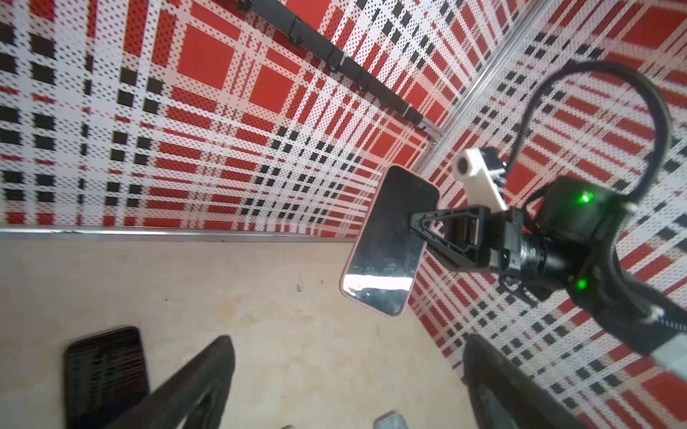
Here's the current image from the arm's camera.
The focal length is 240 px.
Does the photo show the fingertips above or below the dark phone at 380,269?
below

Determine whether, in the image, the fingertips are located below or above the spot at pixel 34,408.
above

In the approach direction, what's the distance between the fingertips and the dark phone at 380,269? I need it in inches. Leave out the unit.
5.6

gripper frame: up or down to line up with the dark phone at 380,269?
down

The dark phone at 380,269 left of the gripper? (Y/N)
N

